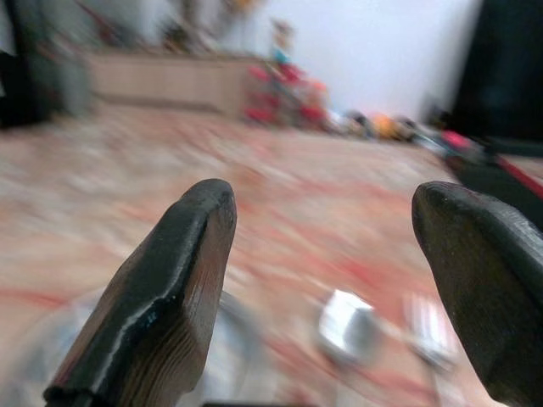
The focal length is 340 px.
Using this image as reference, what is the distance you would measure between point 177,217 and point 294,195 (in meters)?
0.439

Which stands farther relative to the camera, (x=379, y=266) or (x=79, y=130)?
(x=79, y=130)

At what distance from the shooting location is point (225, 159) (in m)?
0.650

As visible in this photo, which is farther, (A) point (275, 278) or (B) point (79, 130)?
(B) point (79, 130)

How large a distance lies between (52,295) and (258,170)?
38.0cm

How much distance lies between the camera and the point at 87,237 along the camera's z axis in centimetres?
35.8

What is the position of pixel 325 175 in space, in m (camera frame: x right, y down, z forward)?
(0.095, -0.042, 0.608)

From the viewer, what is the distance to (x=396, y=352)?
0.241 metres

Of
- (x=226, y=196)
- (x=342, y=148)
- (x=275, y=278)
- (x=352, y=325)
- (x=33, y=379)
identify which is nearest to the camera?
(x=226, y=196)

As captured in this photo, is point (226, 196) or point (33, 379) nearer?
point (226, 196)

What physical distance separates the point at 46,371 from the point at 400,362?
223 mm

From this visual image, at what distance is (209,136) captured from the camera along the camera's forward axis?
33.11 inches

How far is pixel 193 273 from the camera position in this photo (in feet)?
0.198

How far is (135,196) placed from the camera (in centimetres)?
46.2

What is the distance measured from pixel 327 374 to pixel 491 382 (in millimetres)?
171

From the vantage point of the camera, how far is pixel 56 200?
0.437 metres

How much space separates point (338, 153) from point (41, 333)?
68.4 centimetres

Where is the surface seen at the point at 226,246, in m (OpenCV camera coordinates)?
(-0.012, 0.012, 0.087)

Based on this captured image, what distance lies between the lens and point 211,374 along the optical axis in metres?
0.210

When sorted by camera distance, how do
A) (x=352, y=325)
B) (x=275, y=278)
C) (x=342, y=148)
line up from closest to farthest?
(x=352, y=325) < (x=275, y=278) < (x=342, y=148)

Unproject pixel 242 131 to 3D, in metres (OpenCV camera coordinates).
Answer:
(-0.077, -0.178, 0.902)

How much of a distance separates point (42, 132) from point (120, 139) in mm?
222

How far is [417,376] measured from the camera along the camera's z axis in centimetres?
22.4
